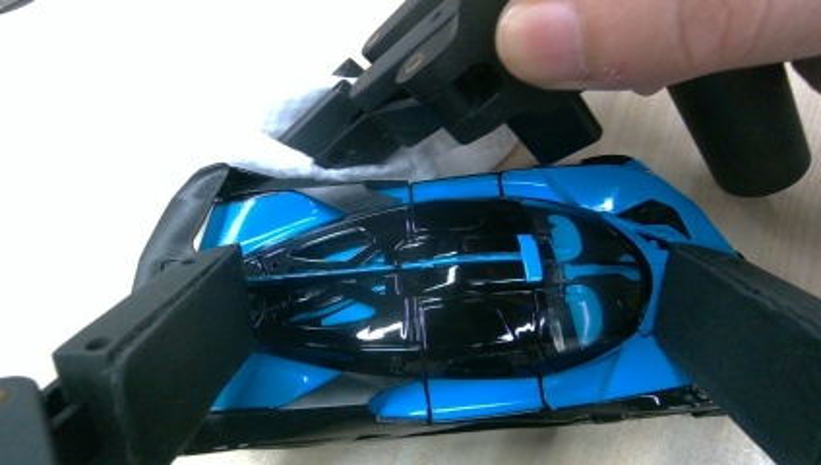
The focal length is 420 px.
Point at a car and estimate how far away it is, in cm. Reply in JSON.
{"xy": [454, 295], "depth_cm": 8.7}
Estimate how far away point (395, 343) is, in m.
0.09
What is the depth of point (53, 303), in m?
0.13
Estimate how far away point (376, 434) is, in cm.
9.2
